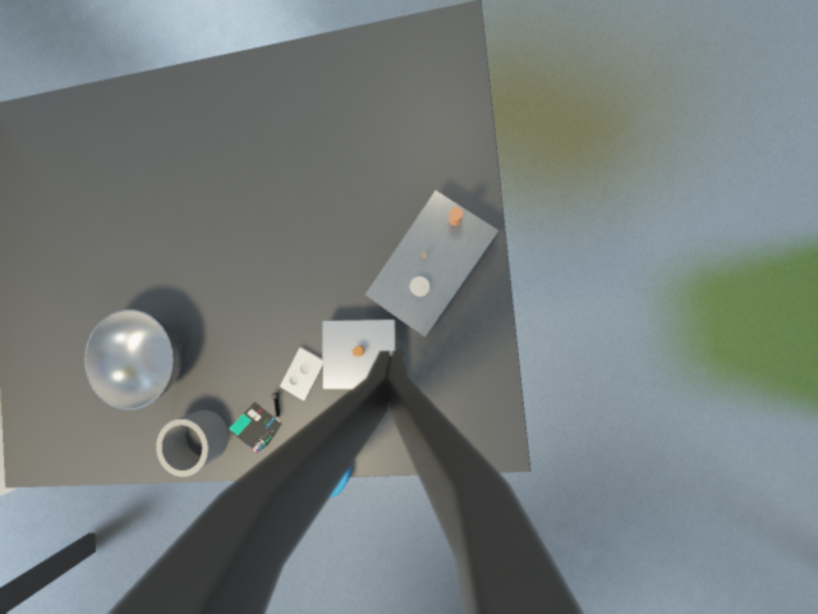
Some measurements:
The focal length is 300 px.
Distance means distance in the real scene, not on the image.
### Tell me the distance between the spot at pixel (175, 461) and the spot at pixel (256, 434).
Approximately 5.8 inches

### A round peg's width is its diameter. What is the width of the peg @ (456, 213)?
Approximately 0.8 inches

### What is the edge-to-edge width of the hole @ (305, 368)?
Approximately 0.7 inches

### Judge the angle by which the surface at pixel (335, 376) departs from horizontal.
Approximately 0 deg

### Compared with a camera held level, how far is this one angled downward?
Approximately 83 deg

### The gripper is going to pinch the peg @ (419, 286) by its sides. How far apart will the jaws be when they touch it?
Approximately 1.2 inches

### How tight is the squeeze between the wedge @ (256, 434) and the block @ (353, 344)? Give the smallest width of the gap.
Approximately 4.5 inches

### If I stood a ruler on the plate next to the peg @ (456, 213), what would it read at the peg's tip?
Approximately 1.1 inches

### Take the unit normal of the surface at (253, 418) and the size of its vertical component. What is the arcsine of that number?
Approximately 58 deg

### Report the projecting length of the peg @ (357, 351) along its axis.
Approximately 0.5 inches

